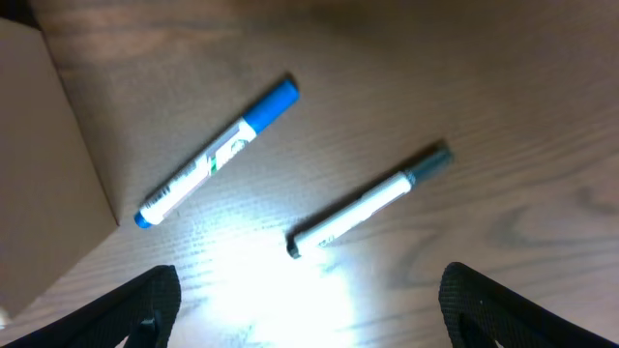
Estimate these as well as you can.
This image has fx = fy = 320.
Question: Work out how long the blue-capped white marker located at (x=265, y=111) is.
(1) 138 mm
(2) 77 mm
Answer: 1

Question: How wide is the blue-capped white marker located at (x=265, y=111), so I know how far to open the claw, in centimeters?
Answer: 1.6 cm

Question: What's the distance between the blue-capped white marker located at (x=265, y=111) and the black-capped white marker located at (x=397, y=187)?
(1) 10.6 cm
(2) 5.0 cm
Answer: 1

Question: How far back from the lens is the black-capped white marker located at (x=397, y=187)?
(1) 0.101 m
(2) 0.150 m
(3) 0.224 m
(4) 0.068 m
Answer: 3

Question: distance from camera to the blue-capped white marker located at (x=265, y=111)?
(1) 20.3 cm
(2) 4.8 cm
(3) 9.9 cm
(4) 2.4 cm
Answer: 1

